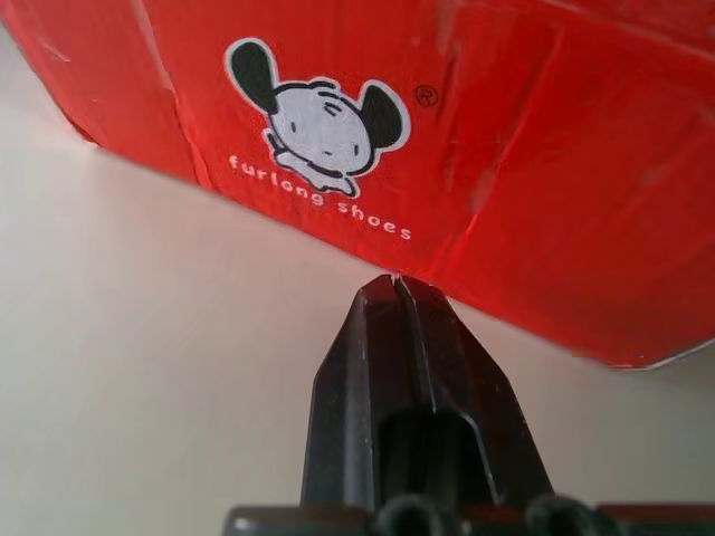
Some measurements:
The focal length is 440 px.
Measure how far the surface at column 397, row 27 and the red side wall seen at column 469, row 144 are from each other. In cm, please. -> 2.8 cm
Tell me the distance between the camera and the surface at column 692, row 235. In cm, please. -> 8.5 cm
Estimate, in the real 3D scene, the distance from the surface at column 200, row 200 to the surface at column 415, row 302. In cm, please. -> 11.0 cm
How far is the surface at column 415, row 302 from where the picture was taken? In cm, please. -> 7.6 cm
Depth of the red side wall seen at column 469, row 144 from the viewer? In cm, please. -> 9.1 cm
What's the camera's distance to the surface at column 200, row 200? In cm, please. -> 15.9 cm
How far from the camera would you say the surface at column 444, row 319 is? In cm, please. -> 7.3 cm
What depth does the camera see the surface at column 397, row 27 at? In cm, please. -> 7.5 cm
